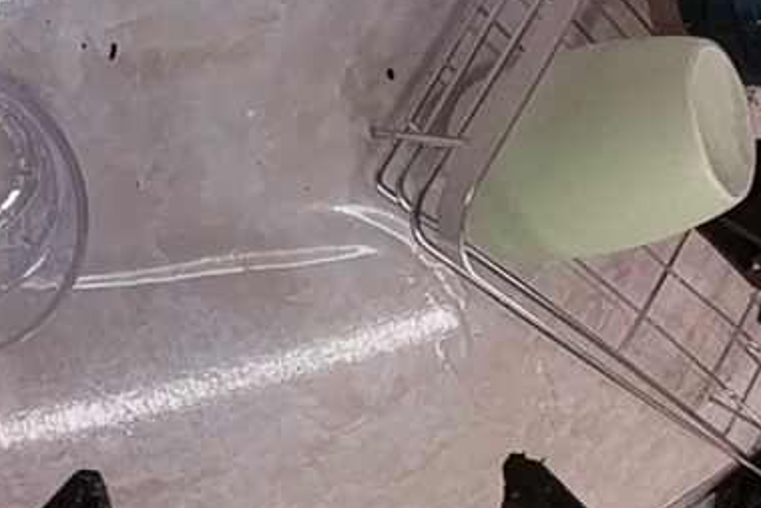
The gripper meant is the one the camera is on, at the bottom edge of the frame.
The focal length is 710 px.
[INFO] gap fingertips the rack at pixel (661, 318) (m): 0.387
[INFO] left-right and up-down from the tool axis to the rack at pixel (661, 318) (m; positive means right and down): 0.229, 0.185
